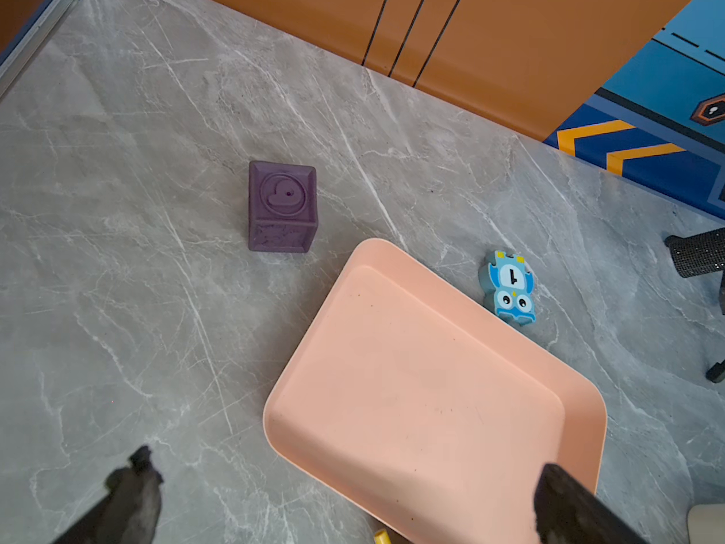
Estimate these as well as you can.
What does the purple cube measure across?
5.5 cm
nearer the camera? the purple cube or the small blue cartoon toy
The purple cube
Range to the pink tray?
34.1 cm
